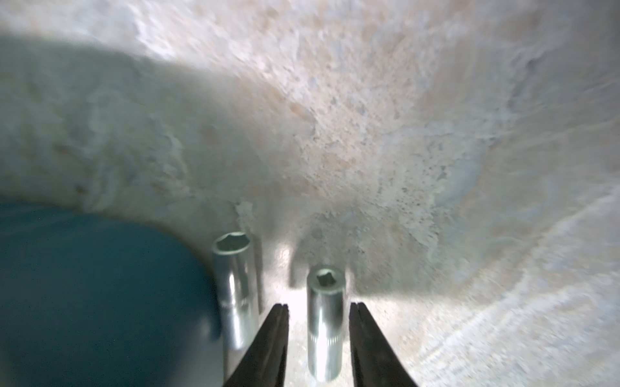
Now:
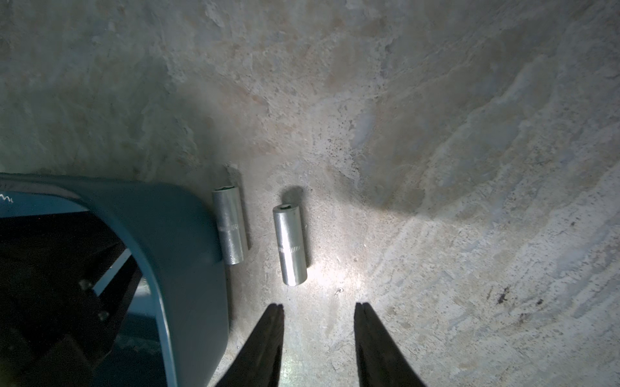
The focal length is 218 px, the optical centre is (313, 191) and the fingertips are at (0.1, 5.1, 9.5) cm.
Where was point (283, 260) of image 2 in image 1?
[314, 349]
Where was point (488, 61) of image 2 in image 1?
out of view
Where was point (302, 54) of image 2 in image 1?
[388, 48]
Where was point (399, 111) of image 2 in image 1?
[520, 165]
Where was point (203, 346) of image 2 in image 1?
out of view
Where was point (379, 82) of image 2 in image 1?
[502, 116]
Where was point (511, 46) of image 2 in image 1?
out of view
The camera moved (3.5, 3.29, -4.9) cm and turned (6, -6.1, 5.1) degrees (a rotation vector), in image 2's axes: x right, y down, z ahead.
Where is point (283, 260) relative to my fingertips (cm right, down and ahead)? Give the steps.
In image 1: (314, 349)
Lens distortion: small
Corrected for the turn = (314, 349) rotated by (-6, 6.1, -5.1) degrees = (355, 387)
Disparity in y = 387 - 260 = 127 px
Pixels from centre = 387 - 191 = 196 px
Depth = (focal length * move down - pixels from centre * move ahead) / disparity = (218 * 3.29 - 196 * (-4.9)) / 127 = (717.22 - (-960.4)) / 127 = 1677.62 / 127 = 13.2 cm
Right of the camera ≈ -1.8 cm
Down from the camera ≈ 3.9 cm
From the fingertips = (right, down, depth) - fingertips = (-1.8, 3.9, 13.2) - (0.1, 5.1, 9.5) = (-1.9, -1.2, 3.7) cm
Between the fingers? no
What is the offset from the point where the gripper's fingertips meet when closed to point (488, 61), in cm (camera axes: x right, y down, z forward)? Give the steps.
In image 1: out of view, so can't triangulate
Depth by eye ≈ 10.9 cm
Right of the camera ≈ 8.8 cm
Down from the camera ≈ -6.1 cm
From the fingertips = (right, down, depth) - fingertips = (8.8, -6.1, 10.9) - (0.1, 5.1, 9.5) = (8.7, -11.2, 1.4) cm
Between the fingers? no
